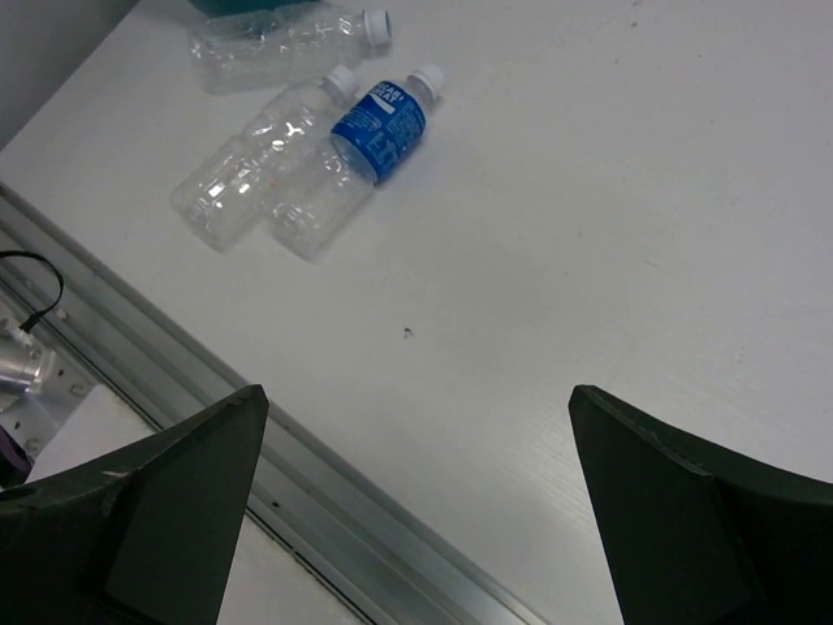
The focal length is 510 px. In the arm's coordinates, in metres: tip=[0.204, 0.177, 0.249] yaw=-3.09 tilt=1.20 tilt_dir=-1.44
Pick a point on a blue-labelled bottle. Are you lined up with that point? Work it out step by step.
Blue-labelled bottle: pixel (380, 130)
Spot straight below the gripper: (489, 460)
Error right in the picture ≈ -0.072 m
Error up in the picture ≈ 0.272 m
Picture right, in the arm's axes = (cos(yaw), sin(yaw)) = (cos(-3.09), sin(-3.09)) = (-0.999, -0.052)
Picture up, in the arm's axes = (-sin(yaw), cos(yaw)) = (0.052, -0.999)
Move = error right × picture right + error up × picture up = -0.072 × (-0.999, -0.052) + 0.272 × (0.052, -0.999) = (0.086, -0.268) m
Target = tip + move = (0.204, 0.177) + (0.086, -0.268) = (0.290, -0.091) m
Distance to move = √(0.086² + (-0.268)²) = 0.281 m
Lined up (within 0.02 m)? 0.281 ≥ 0.02, so no
